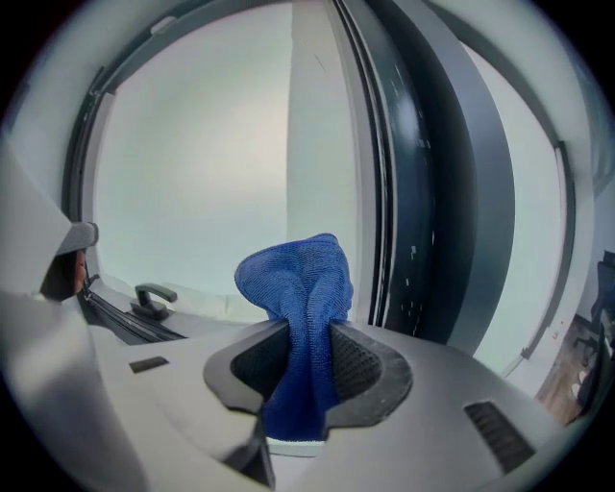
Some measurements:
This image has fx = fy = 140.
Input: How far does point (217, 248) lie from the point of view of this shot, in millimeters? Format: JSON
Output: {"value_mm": 195}
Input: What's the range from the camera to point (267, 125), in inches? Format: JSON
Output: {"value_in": 6}
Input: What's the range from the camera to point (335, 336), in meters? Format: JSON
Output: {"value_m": 0.09}
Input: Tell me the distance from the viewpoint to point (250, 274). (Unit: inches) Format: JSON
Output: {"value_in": 4}
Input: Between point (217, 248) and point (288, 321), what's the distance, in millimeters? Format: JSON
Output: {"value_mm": 163}
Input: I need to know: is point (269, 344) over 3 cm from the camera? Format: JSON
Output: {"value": true}
